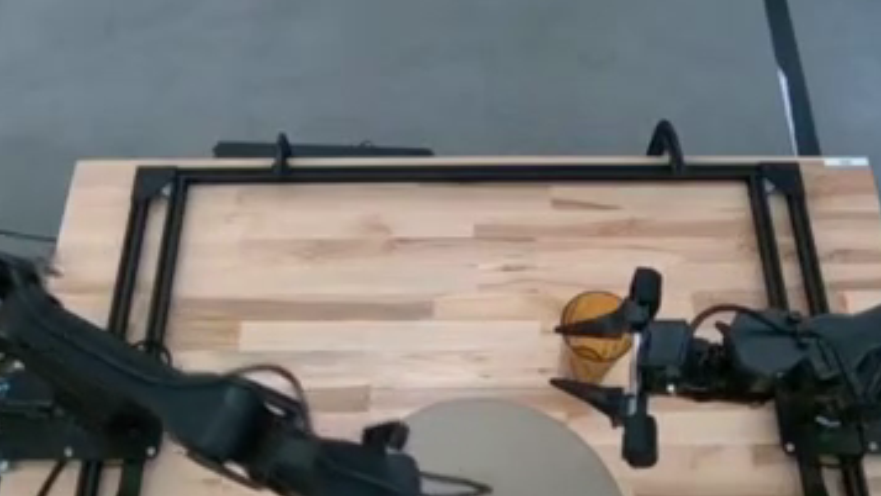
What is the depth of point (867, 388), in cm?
87.4
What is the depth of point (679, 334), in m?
0.697
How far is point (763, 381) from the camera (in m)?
0.696
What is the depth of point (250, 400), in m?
0.663
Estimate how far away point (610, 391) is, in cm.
74.8
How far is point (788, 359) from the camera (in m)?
0.664
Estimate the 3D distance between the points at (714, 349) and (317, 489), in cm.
39.2
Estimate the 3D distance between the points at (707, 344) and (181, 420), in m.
0.479
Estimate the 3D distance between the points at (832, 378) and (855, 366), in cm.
2.3
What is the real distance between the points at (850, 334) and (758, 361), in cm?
13.6
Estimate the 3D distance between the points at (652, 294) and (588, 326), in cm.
7.0
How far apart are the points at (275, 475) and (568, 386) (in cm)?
28.8
